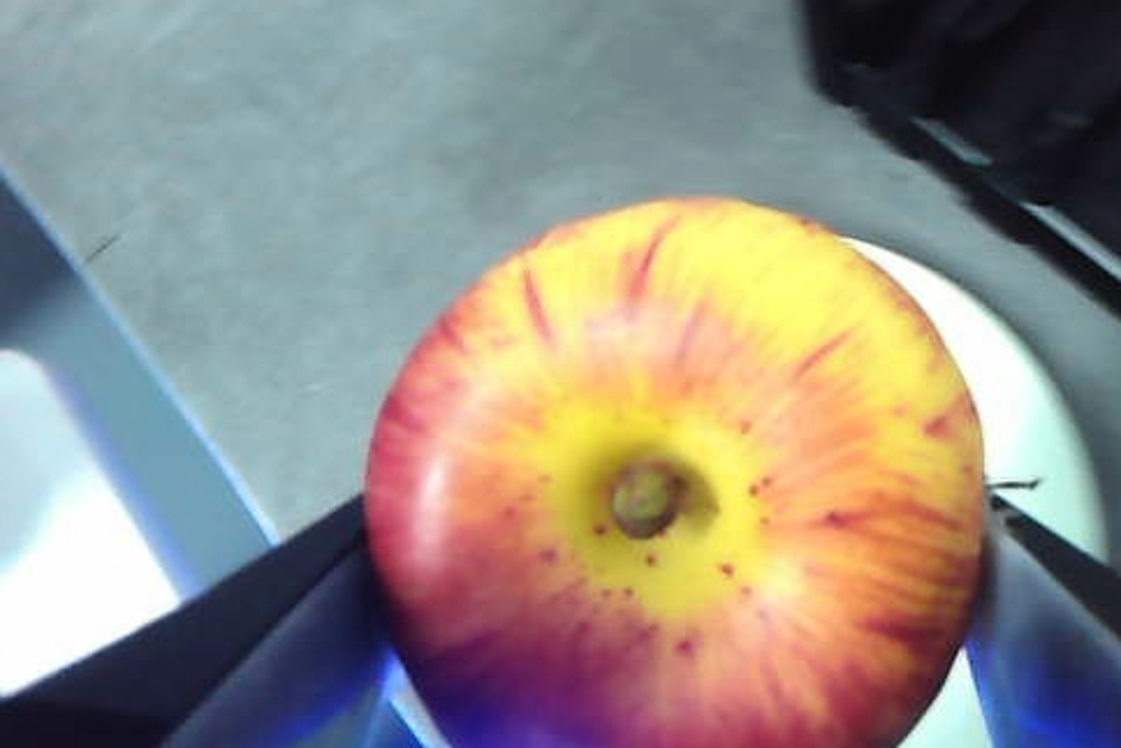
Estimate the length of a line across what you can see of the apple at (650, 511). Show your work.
Physical span ≈ 6.9 cm
Endpoints: (368, 536), (980, 482)
Span in pixels = √((980 − 368)² + (536 − 482)²) = 614 px
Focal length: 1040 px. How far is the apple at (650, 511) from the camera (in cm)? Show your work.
Depth = focal length × physical span / span in pixels = 1040 × 6.9 / 614 = 11.7 cm
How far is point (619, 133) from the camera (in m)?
0.42
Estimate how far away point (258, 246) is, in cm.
42.8
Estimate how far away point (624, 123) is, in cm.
41.8
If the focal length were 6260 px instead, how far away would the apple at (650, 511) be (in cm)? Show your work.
Depth = focal length × physical span / span in pixels = 6260 × 6.9 / 614 = 70.3 cm
